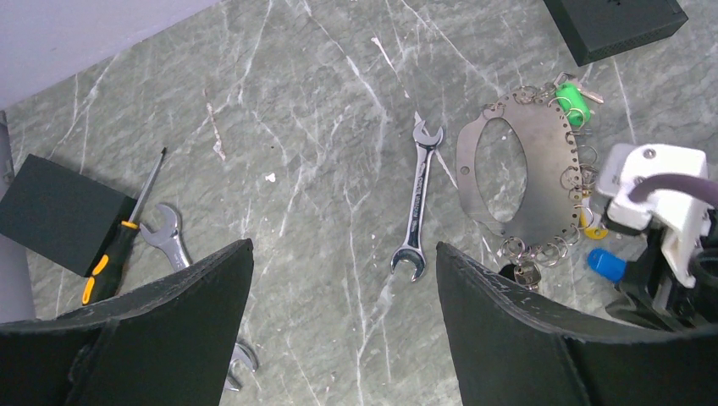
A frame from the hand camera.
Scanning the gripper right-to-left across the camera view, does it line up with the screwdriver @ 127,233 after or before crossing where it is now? After
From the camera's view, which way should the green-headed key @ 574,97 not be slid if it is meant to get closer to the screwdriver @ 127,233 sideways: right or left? Right
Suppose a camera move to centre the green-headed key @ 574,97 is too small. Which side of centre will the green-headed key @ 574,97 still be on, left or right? Right
